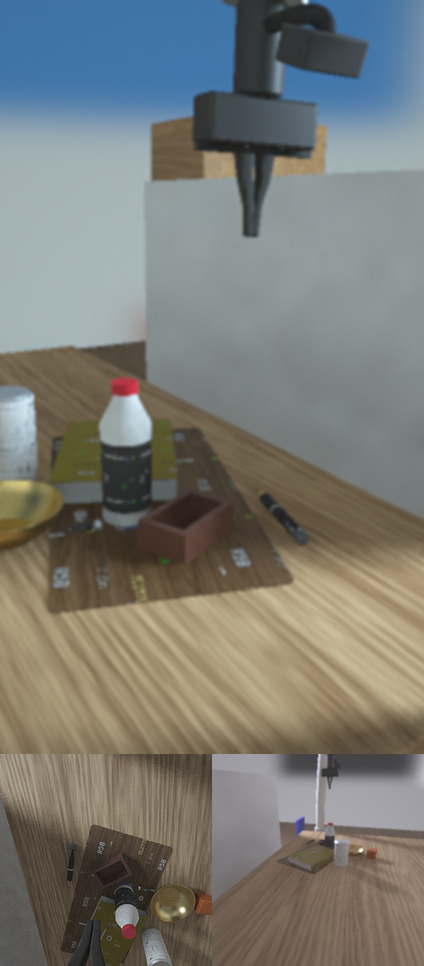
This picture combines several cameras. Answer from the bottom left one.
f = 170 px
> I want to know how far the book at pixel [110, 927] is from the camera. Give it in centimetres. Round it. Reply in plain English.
The depth of the book at pixel [110, 927] is 52 centimetres.
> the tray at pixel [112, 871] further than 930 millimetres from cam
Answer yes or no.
No.
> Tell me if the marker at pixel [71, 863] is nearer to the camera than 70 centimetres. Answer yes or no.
Yes.
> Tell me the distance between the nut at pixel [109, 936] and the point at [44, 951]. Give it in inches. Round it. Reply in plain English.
The Euclidean distance from the nut at pixel [109, 936] to the point at [44, 951] measures 10 inches.
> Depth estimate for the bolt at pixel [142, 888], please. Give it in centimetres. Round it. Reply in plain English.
The bolt at pixel [142, 888] is at a depth of 49 centimetres.
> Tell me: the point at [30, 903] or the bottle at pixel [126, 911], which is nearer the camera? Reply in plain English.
Between the point at [30, 903] and the bottle at pixel [126, 911], the one that comes first in depth is the bottle at pixel [126, 911].
